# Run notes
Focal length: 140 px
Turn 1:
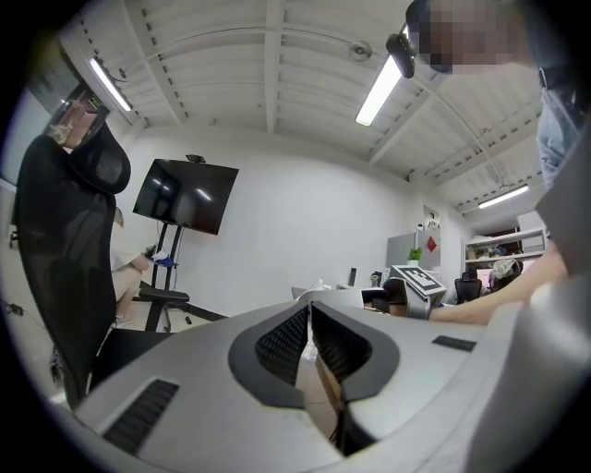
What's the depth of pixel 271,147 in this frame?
Approximately 5.7 feet.
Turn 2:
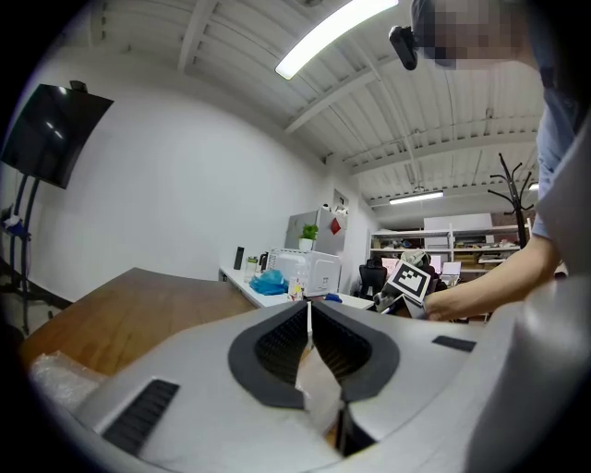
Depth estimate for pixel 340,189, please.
Approximately 7.3 feet.
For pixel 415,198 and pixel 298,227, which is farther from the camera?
Pixel 415,198.
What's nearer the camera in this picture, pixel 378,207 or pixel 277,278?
Pixel 277,278.
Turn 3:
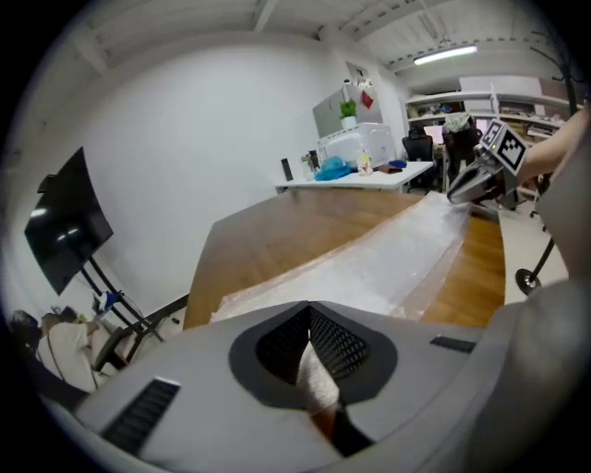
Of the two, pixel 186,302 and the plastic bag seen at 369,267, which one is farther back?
Pixel 186,302.
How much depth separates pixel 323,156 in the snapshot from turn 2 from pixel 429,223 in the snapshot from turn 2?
Approximately 2.5 feet.
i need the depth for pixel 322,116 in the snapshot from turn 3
Approximately 3.9 feet.
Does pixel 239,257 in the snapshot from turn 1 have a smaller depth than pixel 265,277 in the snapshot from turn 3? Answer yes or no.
No.
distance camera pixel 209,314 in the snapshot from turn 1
Approximately 4.1 feet.
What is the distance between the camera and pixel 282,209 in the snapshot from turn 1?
Approximately 5.3 feet.
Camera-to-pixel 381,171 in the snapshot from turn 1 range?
Approximately 6.6 feet.
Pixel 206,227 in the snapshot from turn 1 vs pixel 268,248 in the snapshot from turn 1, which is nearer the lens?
Pixel 206,227 in the snapshot from turn 1.
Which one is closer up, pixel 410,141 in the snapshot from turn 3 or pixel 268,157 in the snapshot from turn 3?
Pixel 268,157 in the snapshot from turn 3.
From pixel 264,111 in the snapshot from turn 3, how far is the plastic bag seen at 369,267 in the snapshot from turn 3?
Approximately 4.9 feet.
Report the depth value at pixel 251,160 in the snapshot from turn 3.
Approximately 3.7 feet.
